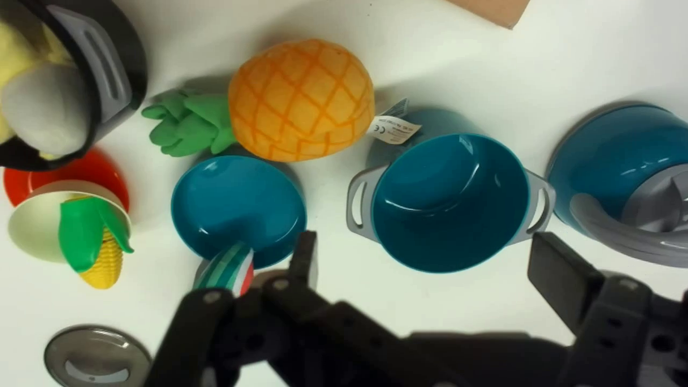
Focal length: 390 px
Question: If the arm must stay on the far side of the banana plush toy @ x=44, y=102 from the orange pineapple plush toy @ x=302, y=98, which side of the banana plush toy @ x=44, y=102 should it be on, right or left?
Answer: left

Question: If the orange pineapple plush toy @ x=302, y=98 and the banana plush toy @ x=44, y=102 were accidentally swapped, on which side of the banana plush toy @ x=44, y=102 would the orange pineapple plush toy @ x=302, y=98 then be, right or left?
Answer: left

